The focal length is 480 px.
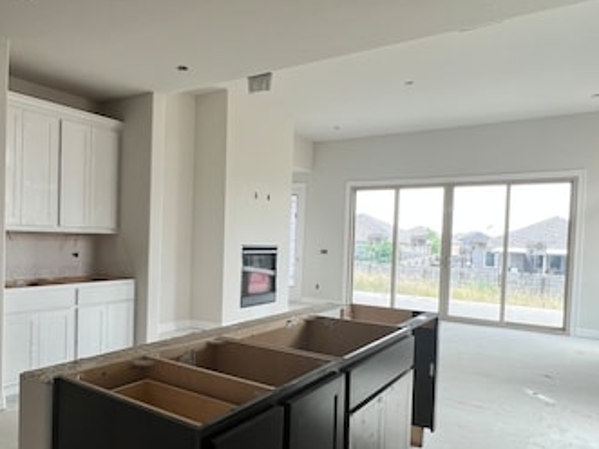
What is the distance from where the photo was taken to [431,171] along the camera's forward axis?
7952 millimetres

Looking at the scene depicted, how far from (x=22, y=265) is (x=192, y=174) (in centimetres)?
235

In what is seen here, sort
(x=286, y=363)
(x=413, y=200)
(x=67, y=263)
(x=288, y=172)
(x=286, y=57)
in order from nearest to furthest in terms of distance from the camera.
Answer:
(x=286, y=363) < (x=286, y=57) < (x=67, y=263) < (x=288, y=172) < (x=413, y=200)

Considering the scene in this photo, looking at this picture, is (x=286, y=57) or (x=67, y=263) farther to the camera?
(x=67, y=263)

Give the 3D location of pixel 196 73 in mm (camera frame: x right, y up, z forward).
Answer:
(-900, 1259, 4050)

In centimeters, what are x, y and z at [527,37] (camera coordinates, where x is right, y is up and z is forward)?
(181, 151, 441)

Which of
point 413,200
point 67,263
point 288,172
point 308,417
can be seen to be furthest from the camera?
point 413,200

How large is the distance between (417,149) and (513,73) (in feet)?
8.96

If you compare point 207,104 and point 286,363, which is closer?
point 286,363

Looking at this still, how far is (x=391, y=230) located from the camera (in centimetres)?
830

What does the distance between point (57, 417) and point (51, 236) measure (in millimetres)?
3348

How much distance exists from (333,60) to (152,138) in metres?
1.90

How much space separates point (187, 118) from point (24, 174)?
2.41 m

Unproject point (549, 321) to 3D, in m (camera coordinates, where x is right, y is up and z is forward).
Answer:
(3.37, -1.38, 7.26)

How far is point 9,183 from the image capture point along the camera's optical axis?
3521mm

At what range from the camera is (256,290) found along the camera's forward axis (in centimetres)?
617

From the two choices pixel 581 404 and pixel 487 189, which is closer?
pixel 581 404

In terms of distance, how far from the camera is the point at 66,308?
3.76m

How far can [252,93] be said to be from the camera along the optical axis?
592 centimetres

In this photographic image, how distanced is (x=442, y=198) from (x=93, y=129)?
5442mm

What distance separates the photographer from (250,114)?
6083mm

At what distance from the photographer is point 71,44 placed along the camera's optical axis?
3.33 metres

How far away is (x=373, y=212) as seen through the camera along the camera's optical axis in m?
8.46
